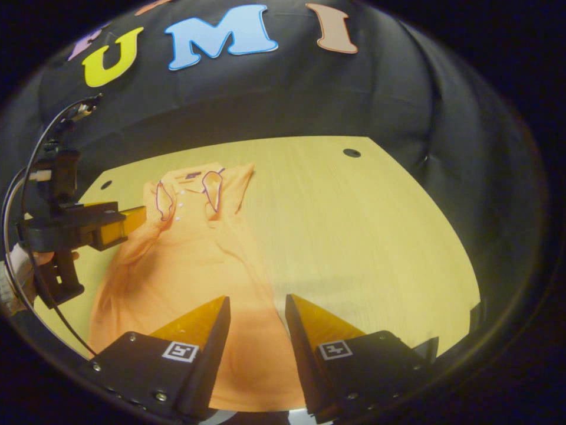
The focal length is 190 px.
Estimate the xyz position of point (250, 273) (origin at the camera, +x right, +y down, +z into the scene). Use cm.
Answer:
(-4.3, 9.5, 24.4)

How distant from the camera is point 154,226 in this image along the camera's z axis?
0.290 metres

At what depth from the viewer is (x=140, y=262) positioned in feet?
0.806

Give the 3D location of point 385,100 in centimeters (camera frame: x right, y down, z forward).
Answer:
(38.2, -44.5, 47.8)

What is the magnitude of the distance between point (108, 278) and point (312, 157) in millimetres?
565

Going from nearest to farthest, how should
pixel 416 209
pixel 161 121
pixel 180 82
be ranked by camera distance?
pixel 416 209
pixel 180 82
pixel 161 121

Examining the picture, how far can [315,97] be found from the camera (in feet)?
1.622

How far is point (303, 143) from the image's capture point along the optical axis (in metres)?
0.561

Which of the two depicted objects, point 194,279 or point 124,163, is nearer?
point 194,279

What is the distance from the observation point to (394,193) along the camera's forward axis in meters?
0.374

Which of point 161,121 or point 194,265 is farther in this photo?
point 161,121

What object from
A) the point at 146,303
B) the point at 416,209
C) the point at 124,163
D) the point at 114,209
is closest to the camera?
the point at 146,303

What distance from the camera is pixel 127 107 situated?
1.251 ft

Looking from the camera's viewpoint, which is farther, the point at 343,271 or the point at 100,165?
the point at 100,165

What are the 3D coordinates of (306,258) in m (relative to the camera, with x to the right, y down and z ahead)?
(0.036, 0.076, 0.266)

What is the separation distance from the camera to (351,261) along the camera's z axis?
0.260m

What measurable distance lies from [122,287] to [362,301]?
37.6 centimetres

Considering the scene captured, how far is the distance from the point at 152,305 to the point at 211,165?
40.4cm

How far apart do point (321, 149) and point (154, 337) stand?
57.3cm

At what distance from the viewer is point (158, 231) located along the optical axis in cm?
29.2

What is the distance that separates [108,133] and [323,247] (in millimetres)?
839

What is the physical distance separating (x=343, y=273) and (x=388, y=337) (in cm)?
18.6

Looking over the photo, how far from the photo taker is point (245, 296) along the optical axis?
21.9 centimetres
